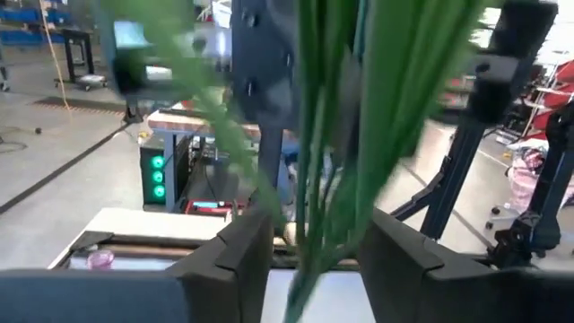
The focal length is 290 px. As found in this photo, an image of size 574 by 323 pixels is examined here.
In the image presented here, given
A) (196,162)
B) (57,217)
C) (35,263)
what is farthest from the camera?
(196,162)

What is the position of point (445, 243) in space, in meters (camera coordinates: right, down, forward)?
(1.215, 0.618, 2.240)

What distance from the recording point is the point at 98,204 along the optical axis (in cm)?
217.4

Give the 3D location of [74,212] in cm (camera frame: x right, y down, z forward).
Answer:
(-152.8, 34.4, 205.1)

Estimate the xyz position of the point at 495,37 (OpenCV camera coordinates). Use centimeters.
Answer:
(9.1, -5.6, 12.6)

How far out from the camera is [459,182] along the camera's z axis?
559mm

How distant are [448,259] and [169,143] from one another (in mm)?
1723

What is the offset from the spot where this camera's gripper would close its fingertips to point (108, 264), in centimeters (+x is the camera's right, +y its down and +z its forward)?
(-26.9, 12.5, 30.4)

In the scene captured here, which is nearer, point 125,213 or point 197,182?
point 125,213

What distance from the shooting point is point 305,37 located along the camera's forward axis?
0.064m

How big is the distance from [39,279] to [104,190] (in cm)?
274.7

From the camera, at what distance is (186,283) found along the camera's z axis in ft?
0.112

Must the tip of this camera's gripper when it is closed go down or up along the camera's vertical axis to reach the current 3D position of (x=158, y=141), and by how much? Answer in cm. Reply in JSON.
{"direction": "up", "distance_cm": 18.8}

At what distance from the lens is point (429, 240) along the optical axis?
7.3cm

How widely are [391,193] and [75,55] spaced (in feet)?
18.710

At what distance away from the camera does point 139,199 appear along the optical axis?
2293 millimetres

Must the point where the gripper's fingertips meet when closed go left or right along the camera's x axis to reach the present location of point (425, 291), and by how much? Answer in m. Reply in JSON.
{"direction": "right", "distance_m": 0.018}

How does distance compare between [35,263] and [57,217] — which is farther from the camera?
[57,217]

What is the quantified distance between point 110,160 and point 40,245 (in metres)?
1.235

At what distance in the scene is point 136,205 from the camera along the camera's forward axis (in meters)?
2.228

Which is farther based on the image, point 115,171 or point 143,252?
point 115,171

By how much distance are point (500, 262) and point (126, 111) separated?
14.856 feet

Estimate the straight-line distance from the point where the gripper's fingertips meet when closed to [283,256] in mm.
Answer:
573

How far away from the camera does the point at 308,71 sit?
0.222 ft

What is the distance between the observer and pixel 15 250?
1668 mm

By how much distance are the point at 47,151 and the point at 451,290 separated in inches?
143.61

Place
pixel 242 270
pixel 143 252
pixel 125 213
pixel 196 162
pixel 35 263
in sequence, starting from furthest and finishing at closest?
1. pixel 196 162
2. pixel 35 263
3. pixel 125 213
4. pixel 143 252
5. pixel 242 270
